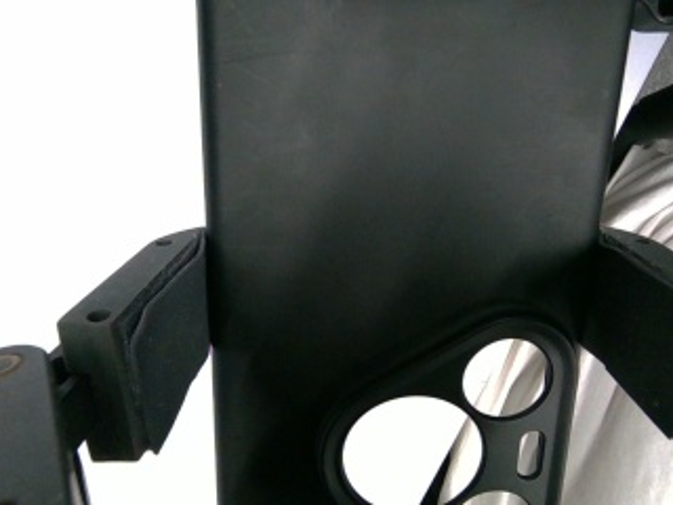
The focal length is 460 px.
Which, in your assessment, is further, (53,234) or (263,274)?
(53,234)

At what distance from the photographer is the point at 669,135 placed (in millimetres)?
376

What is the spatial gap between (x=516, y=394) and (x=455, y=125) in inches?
8.50

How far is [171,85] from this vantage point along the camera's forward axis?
0.166 meters

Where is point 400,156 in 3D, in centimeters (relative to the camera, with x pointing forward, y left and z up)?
(8.0, -1.1, 1.7)

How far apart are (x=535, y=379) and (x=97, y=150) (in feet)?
0.775

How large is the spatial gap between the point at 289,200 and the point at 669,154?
1.050ft

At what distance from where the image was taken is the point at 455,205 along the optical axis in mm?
82

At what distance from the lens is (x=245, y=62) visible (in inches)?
3.05

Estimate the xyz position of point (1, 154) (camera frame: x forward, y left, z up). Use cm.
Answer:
(15.9, 11.1, 3.3)

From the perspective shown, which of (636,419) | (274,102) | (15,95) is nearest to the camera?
(274,102)

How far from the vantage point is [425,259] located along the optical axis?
0.274ft

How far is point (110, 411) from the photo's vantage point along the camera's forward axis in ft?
0.224

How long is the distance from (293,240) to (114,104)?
0.118 m

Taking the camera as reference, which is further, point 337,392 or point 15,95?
point 15,95

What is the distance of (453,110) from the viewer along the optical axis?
78mm

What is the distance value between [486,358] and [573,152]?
15.4 centimetres

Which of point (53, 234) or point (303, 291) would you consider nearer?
point (303, 291)

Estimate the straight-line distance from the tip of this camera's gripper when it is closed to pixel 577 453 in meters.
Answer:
0.210

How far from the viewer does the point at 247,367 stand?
0.088 meters

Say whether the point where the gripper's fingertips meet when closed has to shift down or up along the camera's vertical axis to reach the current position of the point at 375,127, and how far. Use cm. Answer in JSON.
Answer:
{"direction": "up", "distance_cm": 2.9}

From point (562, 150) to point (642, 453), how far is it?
22.7cm

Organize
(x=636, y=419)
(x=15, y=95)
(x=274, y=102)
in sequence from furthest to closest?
(x=636, y=419) → (x=15, y=95) → (x=274, y=102)

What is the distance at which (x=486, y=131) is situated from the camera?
7.9cm

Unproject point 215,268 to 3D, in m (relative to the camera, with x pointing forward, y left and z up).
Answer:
(0.086, 0.022, -0.003)

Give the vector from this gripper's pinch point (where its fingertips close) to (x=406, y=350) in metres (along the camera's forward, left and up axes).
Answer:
(-0.026, 0.004, -0.011)

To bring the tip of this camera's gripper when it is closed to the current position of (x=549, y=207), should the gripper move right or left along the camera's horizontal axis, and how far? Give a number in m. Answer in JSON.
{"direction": "right", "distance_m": 0.023}
